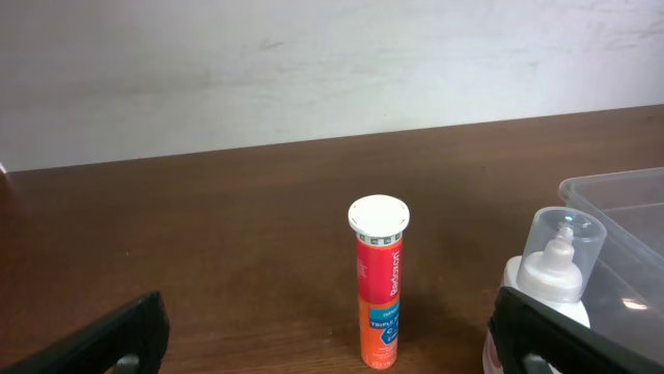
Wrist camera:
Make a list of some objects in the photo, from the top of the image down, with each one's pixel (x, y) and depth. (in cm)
1. red orange tablet tube: [379, 222]; 18.3 cm
2. white plastic squeeze bottle: [563, 245]; 18.2 cm
3. clear plastic container: [639, 250]; 20.6 cm

